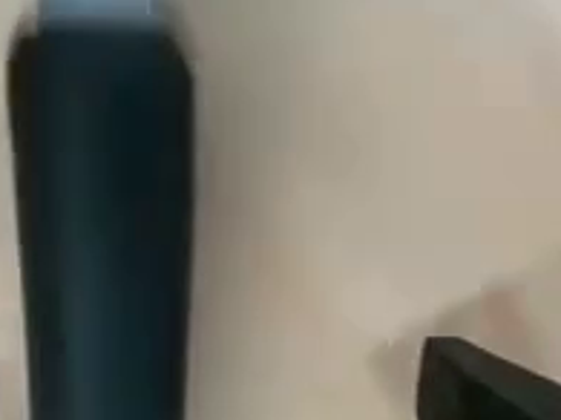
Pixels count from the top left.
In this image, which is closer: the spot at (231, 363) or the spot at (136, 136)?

spot at (136, 136)

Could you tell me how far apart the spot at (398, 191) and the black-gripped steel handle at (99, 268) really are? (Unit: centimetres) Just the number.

4.5

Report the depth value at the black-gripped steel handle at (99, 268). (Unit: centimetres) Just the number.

12.1

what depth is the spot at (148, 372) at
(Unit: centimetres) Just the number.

12.7

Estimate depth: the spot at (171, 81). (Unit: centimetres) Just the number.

11.9

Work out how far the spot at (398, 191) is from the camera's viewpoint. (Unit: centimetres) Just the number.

13.8

